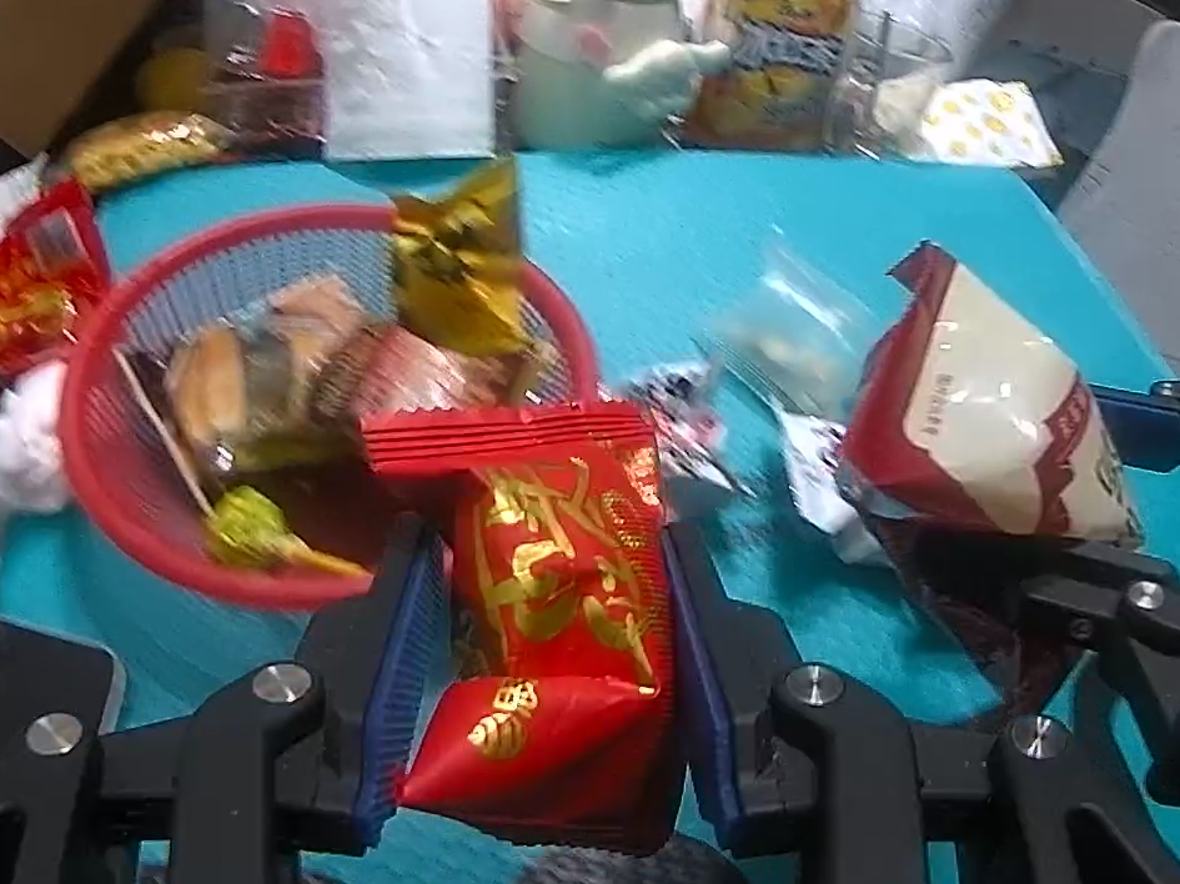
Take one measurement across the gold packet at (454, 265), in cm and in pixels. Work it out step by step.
Actual span ≈ 4.6 cm
Opposite edges: (392, 272), (523, 259)
Span in pixels = √((523 - 392)² + (272 - 259)²) = 132 px
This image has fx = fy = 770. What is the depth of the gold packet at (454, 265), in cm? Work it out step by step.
Distance from the camera = focal length × actual span / span in pixels = 770 × 4.6 / 132 = 26.8 cm
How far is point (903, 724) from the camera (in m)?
0.07
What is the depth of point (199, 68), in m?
0.43
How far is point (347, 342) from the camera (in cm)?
24.1
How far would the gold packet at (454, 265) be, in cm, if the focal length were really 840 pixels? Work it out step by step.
Distance from the camera = focal length × actual span / span in pixels = 840 × 4.6 / 132 = 29.3 cm
